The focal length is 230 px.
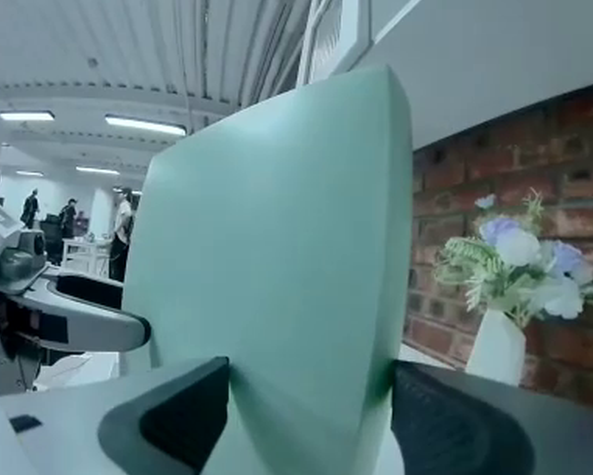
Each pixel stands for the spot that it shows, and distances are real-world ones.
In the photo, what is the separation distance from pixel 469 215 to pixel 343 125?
438 mm

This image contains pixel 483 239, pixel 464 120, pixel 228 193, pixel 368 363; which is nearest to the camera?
pixel 368 363

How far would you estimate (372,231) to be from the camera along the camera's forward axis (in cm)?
8.1

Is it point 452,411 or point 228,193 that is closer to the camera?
point 452,411

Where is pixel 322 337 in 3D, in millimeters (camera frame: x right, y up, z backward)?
(10, -37, -82)

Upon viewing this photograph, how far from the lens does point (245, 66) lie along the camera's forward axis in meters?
2.171

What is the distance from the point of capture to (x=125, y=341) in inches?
5.29

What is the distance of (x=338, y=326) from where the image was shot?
8.0 cm

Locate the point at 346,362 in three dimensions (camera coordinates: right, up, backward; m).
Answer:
(0.018, -0.044, -0.077)

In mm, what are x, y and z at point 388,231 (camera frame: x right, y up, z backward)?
(33, 2, -80)

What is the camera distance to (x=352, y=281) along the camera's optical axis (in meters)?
0.081

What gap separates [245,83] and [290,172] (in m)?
2.994

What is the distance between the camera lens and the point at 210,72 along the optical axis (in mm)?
2297

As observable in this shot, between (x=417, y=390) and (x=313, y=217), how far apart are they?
71 millimetres

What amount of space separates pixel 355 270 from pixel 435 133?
0.450 meters

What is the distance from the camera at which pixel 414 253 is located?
0.523 m

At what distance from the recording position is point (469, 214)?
15.57 inches

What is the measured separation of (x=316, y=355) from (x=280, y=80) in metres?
2.320

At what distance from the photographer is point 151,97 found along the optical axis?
2675 mm

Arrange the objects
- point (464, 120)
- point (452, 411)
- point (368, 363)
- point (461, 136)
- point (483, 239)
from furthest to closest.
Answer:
1. point (461, 136)
2. point (464, 120)
3. point (483, 239)
4. point (368, 363)
5. point (452, 411)

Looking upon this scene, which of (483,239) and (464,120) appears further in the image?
(464,120)

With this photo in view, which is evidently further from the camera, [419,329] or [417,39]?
[419,329]

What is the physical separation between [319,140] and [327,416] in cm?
11.1
